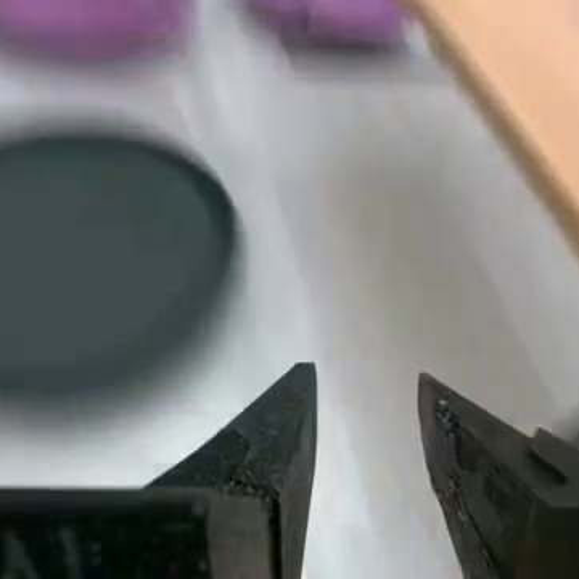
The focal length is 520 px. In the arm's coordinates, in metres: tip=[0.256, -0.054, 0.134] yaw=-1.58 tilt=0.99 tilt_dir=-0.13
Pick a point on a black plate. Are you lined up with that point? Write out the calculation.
Black plate: at (44, 262)
Going straight down, the gripper lands at: (274, 525)
Offset right in the image ≈ -0.126 m
Offset up in the image ≈ 0.119 m
Image right, in the arm's axes = (cos(yaw), sin(yaw)) = (cos(-1.58), sin(-1.58)) = (-0.009, -1.000)
Image up, in the arm's axes = (-sin(yaw), cos(yaw)) = (1.000, -0.009)
Move = offset right × image right + offset up × image up = -0.126 × (-0.009, -1.000) + 0.119 × (1.000, -0.009) = (0.120, 0.125) m
Goal = tip + move = (0.256, -0.054) + (0.120, 0.125) = (0.376, 0.071) m
Length of the move = √(0.120² + 0.125²) = 0.173 m
Lined up (within 0.02 m)? 0.173 ≥ 0.02, so no
